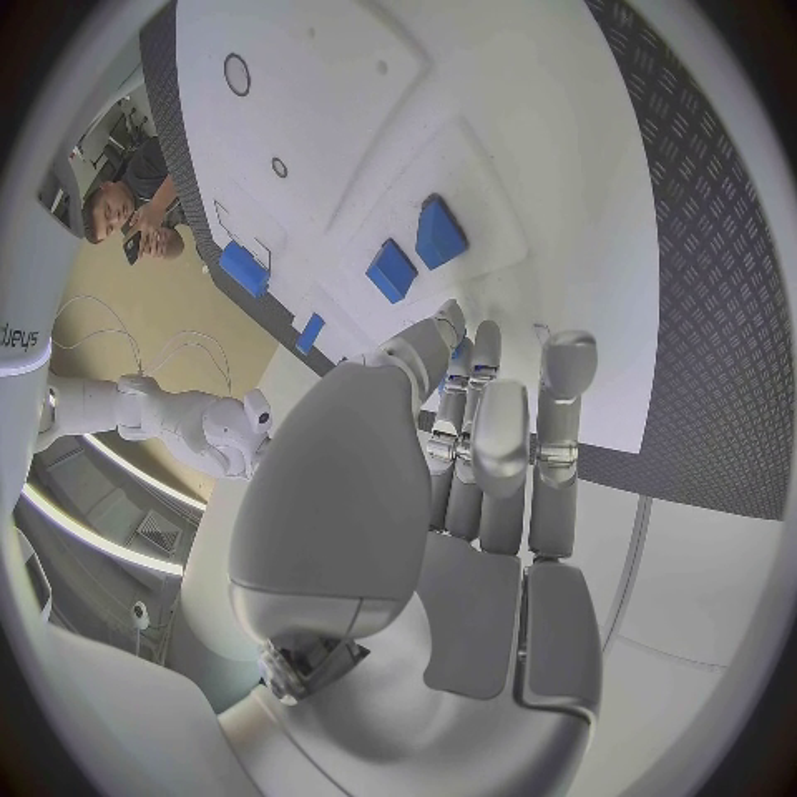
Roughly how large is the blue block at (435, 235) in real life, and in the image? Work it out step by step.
True span ≈ 2.0 cm
Edges: (422, 212), (450, 259)
Span in pixels = sqrt((450 - 422)^2 + (259 - 212)^2) = 55 px
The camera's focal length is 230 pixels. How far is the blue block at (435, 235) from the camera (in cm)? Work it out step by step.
Depth = focal length * true span / span in pixels = 230 * 2.0 / 55 = 8.4 cm
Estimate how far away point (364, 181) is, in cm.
9.1
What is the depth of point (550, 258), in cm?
7.6
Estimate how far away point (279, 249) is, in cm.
16.5
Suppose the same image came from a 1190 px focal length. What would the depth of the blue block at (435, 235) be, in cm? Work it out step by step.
Depth = focal length * true span / span in pixels = 1190 * 2.0 / 55 = 43.3 cm
